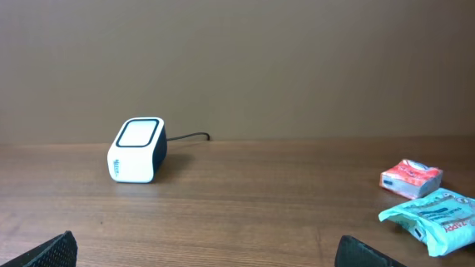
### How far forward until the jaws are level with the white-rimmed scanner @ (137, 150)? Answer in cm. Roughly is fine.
About 36 cm

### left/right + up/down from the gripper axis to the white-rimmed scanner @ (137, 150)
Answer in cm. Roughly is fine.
12 cm to the left, 13 cm down

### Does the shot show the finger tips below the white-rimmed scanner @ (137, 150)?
Yes

